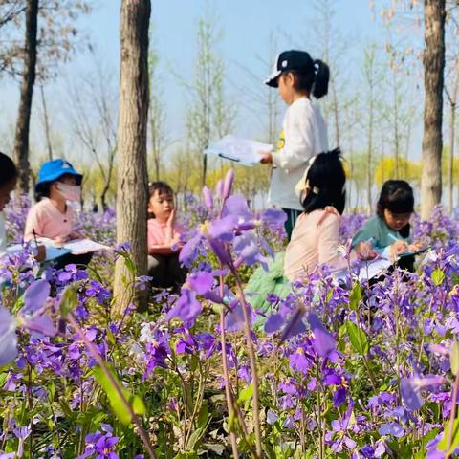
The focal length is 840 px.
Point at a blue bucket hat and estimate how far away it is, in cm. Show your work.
Location: (55, 172)
Edge pixels: (38, 175), (80, 174)
Size in pixels = sqrt((80 - 38)^2 + (175 - 174)^2) = 42 px
Real size ≈ 19.9 cm
Distance = focal length * real size / size in pixels = 840 * 19.9 / 42 = 398.0 cm
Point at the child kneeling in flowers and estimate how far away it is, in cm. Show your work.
Location: (309, 230)
Edge pixels: (265, 307), (339, 152)
Size in pixels = sqrt((339 - 265)^2 + (307 - 152)^2) = 172 px
Real size ≈ 66.3 cm
Distance = focal length * real size / size in pixels = 840 * 66.3 / 172 = 323.8 cm
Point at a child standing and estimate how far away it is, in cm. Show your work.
Location: (295, 126)
Edge pixels: (288, 237), (305, 52)
Size in pixels = sqrt((305 - 288)^2 + (237 - 52)^2) = 186 px
Real size ≈ 78.8 cm
Distance = focal length * real size / size in pixels = 840 * 78.8 / 186 = 355.9 cm
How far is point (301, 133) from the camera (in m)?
3.468
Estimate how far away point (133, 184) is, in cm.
347.8
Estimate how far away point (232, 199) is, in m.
1.715
